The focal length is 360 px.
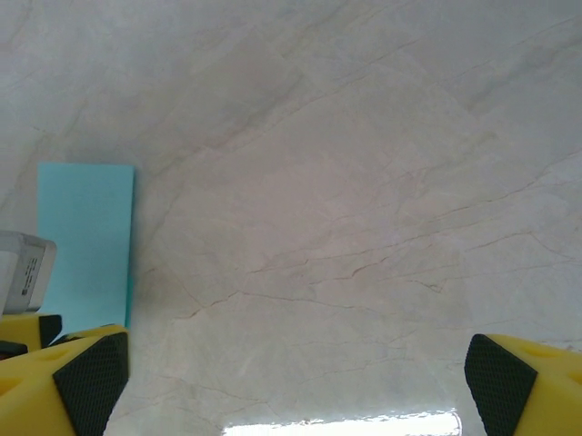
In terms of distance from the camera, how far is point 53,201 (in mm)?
350

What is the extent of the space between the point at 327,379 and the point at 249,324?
70mm

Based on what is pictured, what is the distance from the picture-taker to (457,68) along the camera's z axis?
0.232 metres

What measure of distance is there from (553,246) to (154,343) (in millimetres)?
303

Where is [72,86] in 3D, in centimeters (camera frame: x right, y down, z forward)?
(-21.0, -13.0, 34.6)

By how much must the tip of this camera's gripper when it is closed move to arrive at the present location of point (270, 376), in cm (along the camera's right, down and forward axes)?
(-1.4, 8.4, 17.7)

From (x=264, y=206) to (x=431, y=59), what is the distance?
0.509 feet

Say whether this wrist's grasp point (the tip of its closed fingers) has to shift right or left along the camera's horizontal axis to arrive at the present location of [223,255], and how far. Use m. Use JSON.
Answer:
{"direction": "left", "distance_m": 0.052}

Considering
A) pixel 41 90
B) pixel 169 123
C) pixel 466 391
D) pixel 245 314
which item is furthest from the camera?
pixel 41 90

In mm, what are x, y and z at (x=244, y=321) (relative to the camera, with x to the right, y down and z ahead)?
(-33, 79, 278)

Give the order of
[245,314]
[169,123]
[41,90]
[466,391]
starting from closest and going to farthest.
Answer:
[466,391]
[245,314]
[169,123]
[41,90]

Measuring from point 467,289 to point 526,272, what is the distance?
0.035 metres

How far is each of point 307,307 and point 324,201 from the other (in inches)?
3.10

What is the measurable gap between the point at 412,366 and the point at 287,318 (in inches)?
3.60

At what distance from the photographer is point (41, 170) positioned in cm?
35.6

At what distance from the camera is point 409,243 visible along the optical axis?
0.785 ft

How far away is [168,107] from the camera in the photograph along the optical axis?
1.009 ft

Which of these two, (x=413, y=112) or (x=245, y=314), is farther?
(x=245, y=314)

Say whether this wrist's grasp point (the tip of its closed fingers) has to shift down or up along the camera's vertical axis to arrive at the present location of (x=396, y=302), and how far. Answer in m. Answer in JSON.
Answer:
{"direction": "down", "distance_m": 0.021}

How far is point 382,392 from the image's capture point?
24.2cm

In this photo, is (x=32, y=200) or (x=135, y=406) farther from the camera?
(x=32, y=200)

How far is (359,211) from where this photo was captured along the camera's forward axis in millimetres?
251

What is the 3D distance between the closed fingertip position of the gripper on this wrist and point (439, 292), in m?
0.171

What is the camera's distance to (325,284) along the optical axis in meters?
0.258

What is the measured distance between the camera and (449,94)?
23.4 cm

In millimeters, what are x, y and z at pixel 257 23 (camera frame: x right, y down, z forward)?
(-23, -156, 281)
